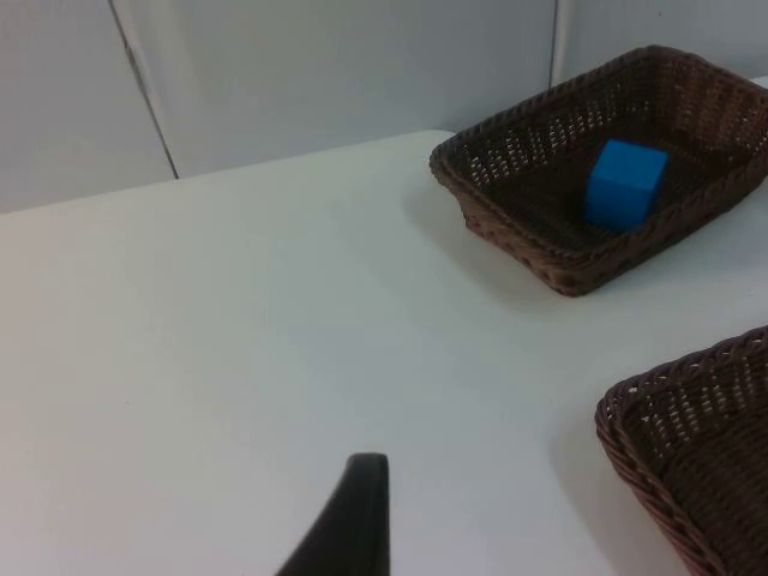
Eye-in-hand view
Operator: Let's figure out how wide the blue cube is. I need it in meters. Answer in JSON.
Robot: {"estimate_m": 0.052}
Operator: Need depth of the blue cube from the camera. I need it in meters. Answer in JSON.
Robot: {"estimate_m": 0.585}
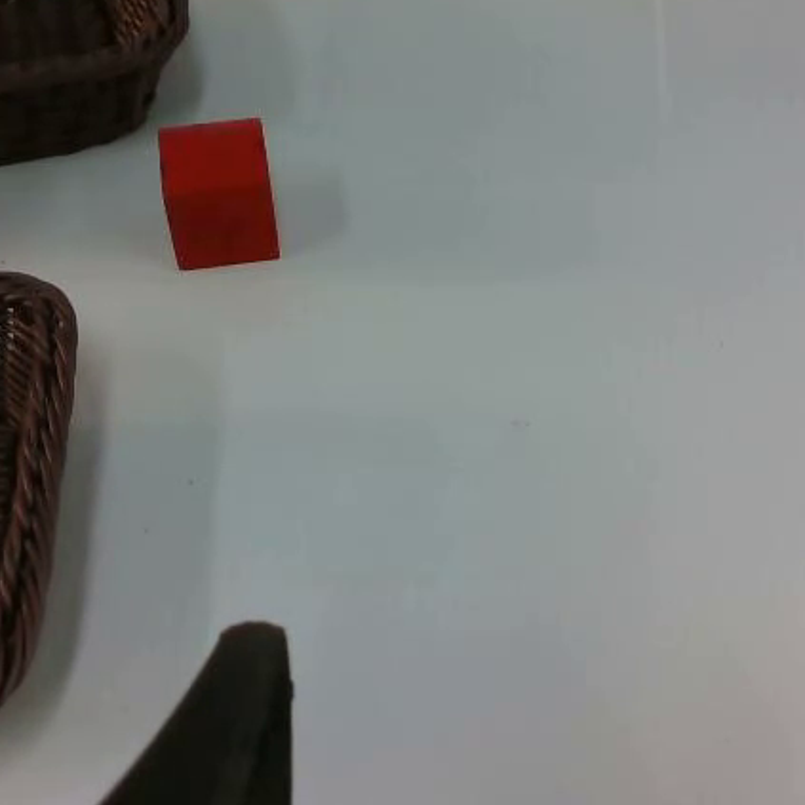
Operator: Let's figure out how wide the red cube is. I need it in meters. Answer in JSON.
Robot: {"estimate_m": 0.049}
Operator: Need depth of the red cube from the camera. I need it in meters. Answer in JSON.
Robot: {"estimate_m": 0.534}
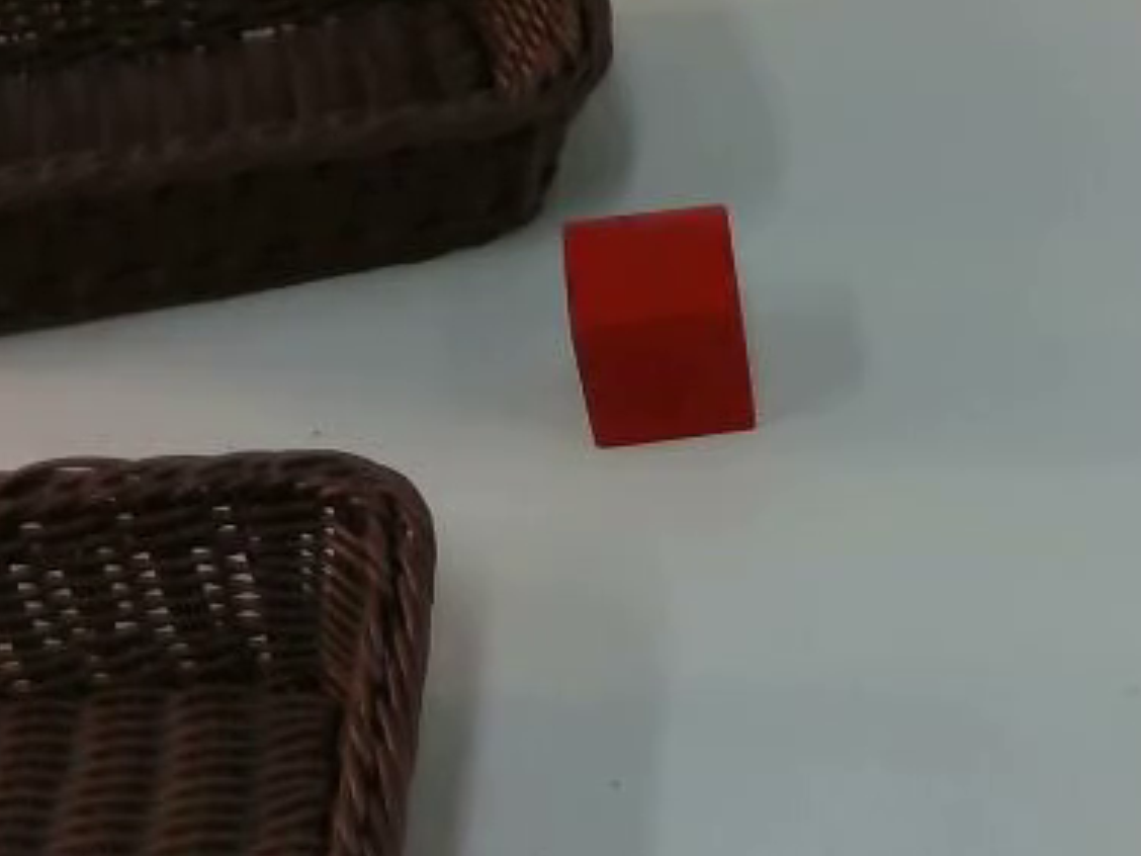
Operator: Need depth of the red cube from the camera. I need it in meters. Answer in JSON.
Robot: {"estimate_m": 0.534}
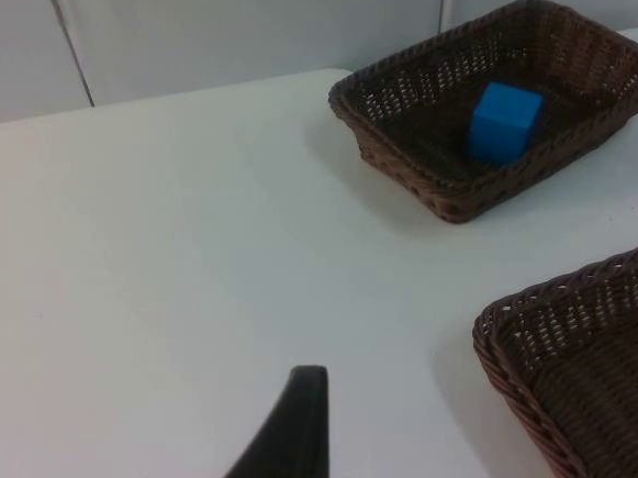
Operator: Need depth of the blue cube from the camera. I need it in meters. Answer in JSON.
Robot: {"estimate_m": 0.596}
